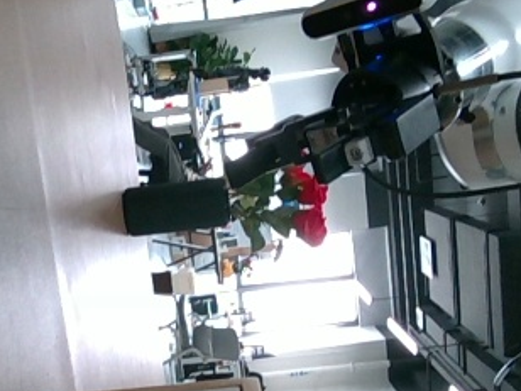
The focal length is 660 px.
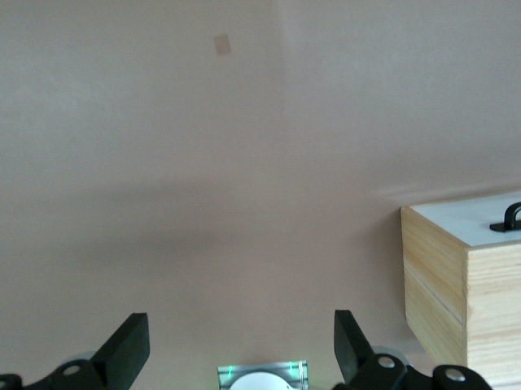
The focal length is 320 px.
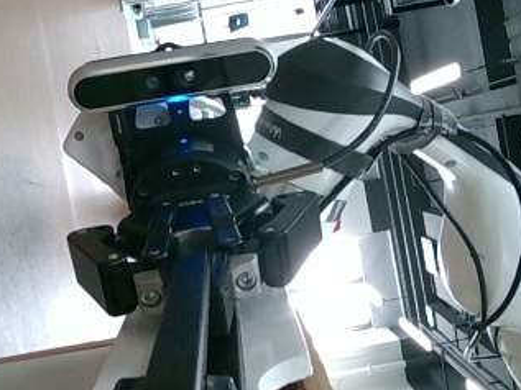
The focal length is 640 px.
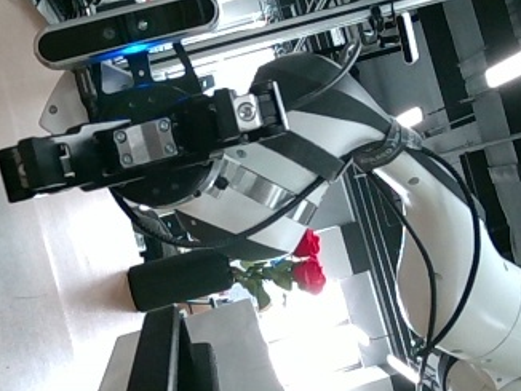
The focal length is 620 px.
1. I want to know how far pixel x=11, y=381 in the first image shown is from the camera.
Its depth is about 524 mm.
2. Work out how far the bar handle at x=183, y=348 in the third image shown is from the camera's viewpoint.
147 mm.
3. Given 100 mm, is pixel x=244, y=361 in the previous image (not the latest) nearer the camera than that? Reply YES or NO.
NO
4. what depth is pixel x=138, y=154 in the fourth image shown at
Roughly 319 mm.
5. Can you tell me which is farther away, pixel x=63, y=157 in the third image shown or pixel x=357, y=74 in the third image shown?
The farther one is pixel x=63, y=157 in the third image shown.
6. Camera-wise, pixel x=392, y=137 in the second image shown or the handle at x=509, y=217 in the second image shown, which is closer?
The handle at x=509, y=217 in the second image shown is closest.
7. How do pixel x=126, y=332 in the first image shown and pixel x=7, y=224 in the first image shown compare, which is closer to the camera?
Pixel x=7, y=224 in the first image shown is closer to the camera.
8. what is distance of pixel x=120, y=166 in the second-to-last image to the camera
Roughly 305 mm from the viewpoint.
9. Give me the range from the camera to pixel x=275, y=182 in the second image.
574 mm or so.
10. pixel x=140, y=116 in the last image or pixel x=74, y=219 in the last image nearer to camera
Looks like pixel x=140, y=116 in the last image.
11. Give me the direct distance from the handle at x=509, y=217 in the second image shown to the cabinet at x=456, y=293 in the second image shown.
Roughly 125 mm in a straight line.
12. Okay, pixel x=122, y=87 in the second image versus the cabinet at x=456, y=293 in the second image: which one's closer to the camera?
That would be the cabinet at x=456, y=293 in the second image.
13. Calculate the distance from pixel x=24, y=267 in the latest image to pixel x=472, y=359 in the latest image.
I'd say 433 mm.
